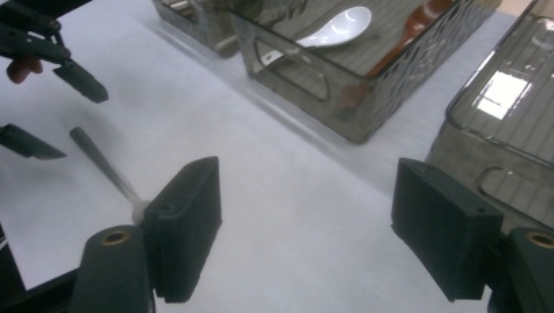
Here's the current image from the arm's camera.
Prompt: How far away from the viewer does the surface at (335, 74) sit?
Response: It's roughly 8.1 inches from the lens.

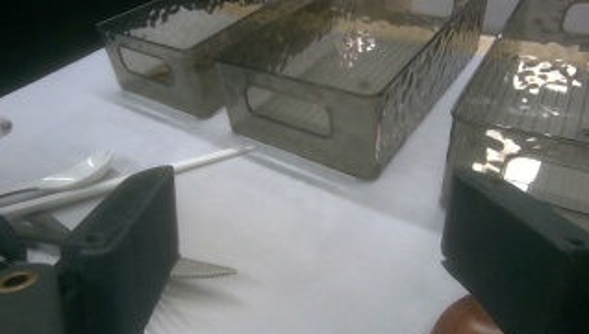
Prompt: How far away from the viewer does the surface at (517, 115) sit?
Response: It's roughly 14.3 inches from the lens.

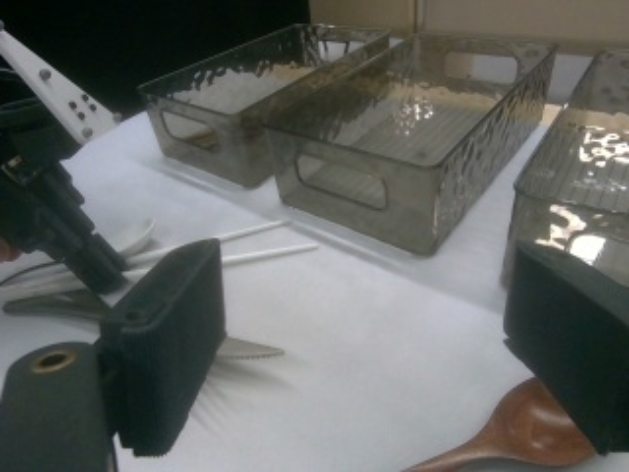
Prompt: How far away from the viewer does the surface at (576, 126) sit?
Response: It's roughly 15.3 inches from the lens.

